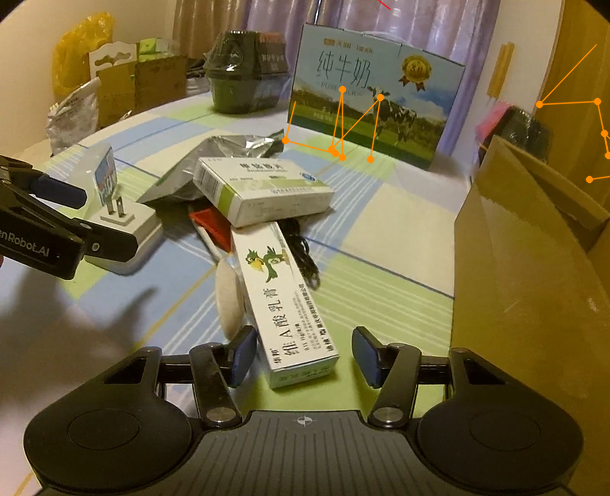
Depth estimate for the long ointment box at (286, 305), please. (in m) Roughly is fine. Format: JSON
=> {"answer_m": 0.17}
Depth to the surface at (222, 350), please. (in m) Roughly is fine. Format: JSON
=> {"answer_m": 0.10}
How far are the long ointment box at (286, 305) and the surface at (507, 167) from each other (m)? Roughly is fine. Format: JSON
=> {"answer_m": 0.21}
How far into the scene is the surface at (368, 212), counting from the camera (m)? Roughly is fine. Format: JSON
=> {"answer_m": 0.31}
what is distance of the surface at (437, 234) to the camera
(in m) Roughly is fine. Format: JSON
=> {"answer_m": 0.31}
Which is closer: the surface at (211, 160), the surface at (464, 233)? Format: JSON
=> {"answer": "surface at (211, 160)"}
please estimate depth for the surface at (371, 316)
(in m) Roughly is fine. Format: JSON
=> {"answer_m": 0.21}
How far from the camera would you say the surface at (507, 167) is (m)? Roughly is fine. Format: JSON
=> {"answer_m": 0.18}
